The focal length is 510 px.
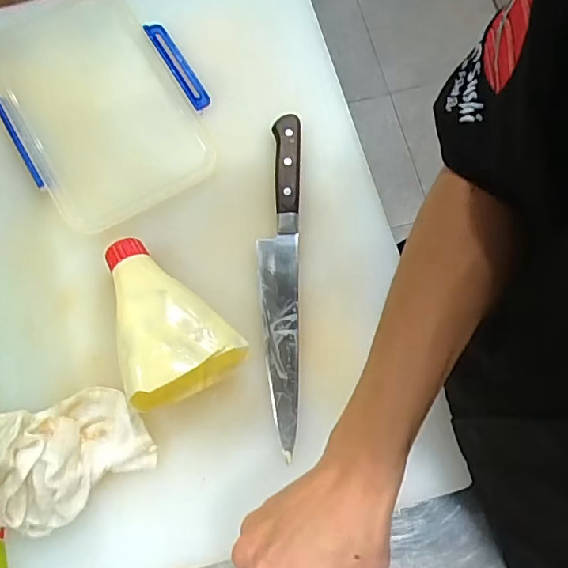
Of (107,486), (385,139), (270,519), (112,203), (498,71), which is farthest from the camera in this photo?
(385,139)

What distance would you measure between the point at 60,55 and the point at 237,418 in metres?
0.401

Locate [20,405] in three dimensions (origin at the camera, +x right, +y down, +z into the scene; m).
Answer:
(-0.232, 0.107, 0.451)

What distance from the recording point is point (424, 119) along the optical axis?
1.387 meters

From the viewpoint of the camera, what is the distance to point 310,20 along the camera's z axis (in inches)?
21.22

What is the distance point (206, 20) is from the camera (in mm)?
517

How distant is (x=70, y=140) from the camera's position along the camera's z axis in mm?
504

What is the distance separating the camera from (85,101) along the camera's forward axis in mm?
517

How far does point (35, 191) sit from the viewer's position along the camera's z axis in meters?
0.483

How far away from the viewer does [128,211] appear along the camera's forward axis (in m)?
0.484

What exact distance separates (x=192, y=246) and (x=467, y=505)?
0.340m

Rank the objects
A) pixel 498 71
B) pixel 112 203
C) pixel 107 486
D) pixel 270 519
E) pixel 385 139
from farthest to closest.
1. pixel 385 139
2. pixel 112 203
3. pixel 107 486
4. pixel 270 519
5. pixel 498 71

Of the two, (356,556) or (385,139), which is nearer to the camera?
(356,556)

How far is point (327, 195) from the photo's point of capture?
49.8 cm

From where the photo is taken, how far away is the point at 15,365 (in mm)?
458

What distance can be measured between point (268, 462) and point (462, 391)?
177mm

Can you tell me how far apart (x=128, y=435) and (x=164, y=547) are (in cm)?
9.7

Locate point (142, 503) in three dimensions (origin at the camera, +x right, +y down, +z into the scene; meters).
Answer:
(-0.118, 0.184, 0.430)

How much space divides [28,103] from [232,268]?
10.24 inches

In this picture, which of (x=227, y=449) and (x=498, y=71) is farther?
(x=227, y=449)

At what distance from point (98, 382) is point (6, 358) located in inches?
3.32

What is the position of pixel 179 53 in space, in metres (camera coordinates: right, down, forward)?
(-0.109, -0.240, 0.534)

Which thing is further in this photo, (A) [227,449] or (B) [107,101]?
(B) [107,101]
